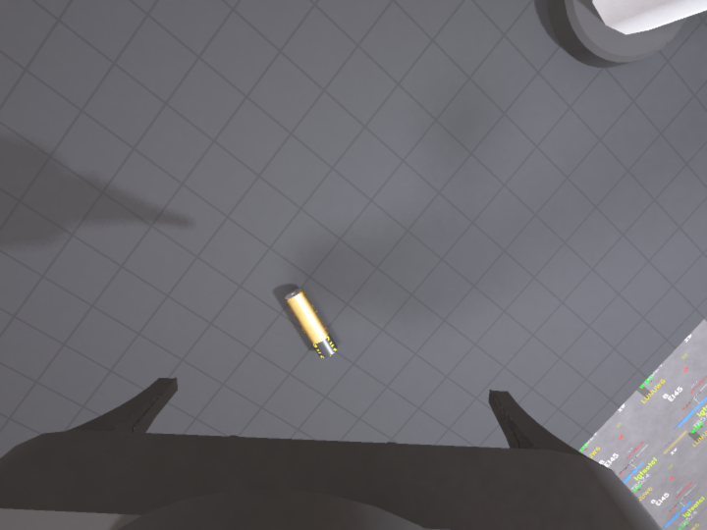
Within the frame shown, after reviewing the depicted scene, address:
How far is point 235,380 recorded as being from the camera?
0.297m

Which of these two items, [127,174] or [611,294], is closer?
[127,174]

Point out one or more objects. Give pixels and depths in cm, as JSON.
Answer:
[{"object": "battery", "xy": [310, 323], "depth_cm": 27.9}]

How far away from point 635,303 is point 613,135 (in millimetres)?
133

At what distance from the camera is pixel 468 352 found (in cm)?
31.9

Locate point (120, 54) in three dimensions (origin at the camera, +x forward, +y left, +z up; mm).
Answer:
(237, 133, 120)

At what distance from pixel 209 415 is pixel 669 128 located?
38.8cm

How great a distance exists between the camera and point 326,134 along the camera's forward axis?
0.264 meters

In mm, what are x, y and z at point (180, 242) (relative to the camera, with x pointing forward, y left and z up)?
(268, 111, 14)

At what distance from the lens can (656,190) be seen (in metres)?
0.307

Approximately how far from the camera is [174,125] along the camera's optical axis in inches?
9.85

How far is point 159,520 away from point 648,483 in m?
1.939

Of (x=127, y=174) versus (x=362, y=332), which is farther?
(x=362, y=332)

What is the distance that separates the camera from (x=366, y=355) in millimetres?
307

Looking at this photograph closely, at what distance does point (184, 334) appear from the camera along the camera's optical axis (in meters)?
0.283

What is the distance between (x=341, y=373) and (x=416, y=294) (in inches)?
3.17

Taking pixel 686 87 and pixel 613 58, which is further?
pixel 686 87

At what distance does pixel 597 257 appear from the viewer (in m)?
0.314
